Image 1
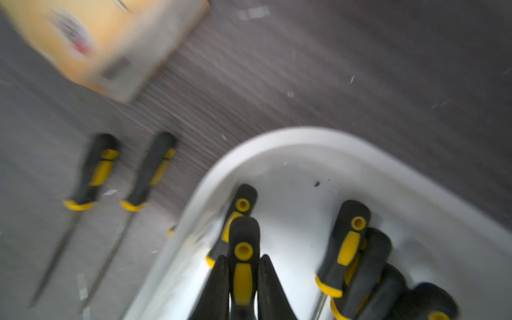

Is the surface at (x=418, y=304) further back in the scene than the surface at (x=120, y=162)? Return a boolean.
false
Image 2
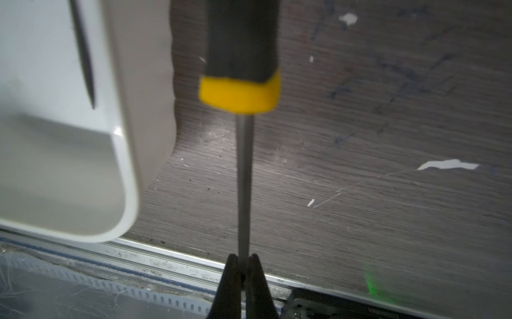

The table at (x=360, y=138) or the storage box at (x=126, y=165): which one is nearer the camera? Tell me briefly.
Looks like the storage box.
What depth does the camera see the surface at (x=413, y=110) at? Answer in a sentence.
It's roughly 4.2 inches from the lens.
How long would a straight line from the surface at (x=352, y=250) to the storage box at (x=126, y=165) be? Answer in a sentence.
They're about 7.5 inches apart.
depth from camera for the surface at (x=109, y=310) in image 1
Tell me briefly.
Somewhere near 6.1 inches.
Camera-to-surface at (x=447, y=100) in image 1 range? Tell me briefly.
About 4.6 inches from the camera.
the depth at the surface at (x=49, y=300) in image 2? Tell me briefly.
Depth: 12.6 inches.
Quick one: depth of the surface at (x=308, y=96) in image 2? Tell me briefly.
About 4.4 inches from the camera.
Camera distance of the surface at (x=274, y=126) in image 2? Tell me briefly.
Close to 4.8 inches.
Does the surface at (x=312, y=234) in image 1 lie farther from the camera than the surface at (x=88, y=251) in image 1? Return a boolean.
false
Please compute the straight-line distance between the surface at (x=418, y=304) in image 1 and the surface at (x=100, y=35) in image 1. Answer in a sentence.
My estimate is 8.7 inches.
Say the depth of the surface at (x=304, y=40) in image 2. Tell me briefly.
Roughly 3.8 inches.
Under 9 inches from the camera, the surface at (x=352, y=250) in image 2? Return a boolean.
true
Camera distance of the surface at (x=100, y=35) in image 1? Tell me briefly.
3.8 inches, roughly.
